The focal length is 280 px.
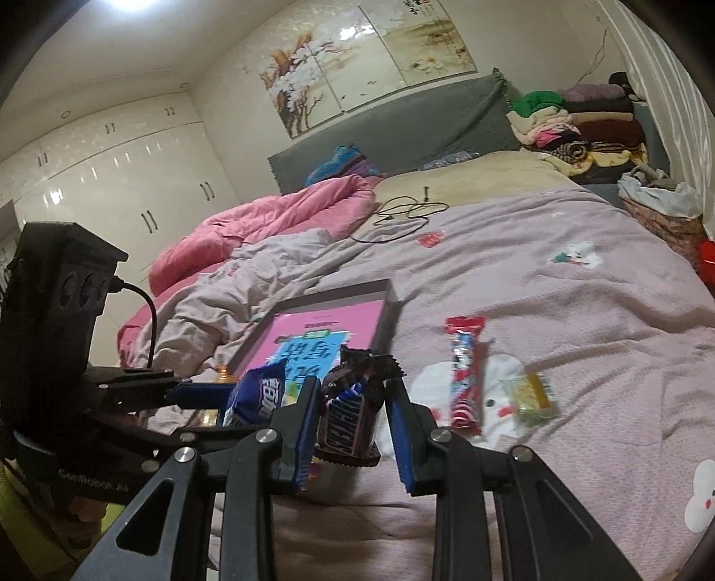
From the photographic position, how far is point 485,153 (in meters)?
1.563

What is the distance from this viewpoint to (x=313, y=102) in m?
1.934

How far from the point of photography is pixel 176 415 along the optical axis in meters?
0.358

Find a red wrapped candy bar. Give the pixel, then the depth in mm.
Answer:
(464, 370), 210 mm

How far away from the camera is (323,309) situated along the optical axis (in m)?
0.445

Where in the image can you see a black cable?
(404, 210)

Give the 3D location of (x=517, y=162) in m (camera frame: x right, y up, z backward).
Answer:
(0.763, 0.705, -0.975)

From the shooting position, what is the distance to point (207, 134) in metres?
2.381

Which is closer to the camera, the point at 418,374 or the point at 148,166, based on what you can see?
the point at 418,374

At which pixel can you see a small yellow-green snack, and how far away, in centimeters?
[532, 395], 17.1 centimeters

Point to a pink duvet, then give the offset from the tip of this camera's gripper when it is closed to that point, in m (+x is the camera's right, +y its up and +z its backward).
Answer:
(268, 218), offset (-0.359, 0.428, -0.926)

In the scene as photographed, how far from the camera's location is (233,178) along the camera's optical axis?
2.655 m

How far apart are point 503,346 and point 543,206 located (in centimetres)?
44.2

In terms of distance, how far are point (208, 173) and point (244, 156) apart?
1.441 feet

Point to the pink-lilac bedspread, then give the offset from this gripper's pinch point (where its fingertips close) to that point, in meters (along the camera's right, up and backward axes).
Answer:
(559, 313), offset (0.209, 0.035, -0.094)

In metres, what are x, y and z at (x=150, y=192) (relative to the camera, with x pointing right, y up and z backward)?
(-1.882, 1.108, -1.827)

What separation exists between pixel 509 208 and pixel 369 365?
57.6 cm

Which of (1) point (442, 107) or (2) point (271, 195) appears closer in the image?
(1) point (442, 107)

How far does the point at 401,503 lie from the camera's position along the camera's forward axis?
167 mm

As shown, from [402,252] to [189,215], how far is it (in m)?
2.540

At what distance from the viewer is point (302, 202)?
102.1 cm

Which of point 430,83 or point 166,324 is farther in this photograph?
point 430,83
